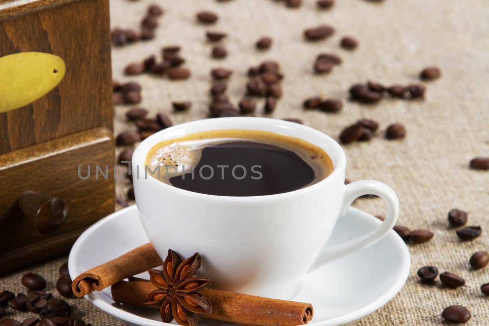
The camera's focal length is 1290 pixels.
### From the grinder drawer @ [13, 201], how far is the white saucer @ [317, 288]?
Roughly 14.3 cm in a straight line.

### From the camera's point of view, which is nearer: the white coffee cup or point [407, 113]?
The white coffee cup is nearer the lens.

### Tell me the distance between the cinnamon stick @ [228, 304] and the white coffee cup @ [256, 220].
Estimated: 3.7 cm.

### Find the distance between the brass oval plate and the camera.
Approximately 56.0 cm.

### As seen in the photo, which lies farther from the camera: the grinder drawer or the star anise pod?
the grinder drawer

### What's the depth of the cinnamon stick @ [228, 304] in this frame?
Its depth is about 51.0 cm.

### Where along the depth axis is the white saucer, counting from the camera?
I'd say 54.1 cm.

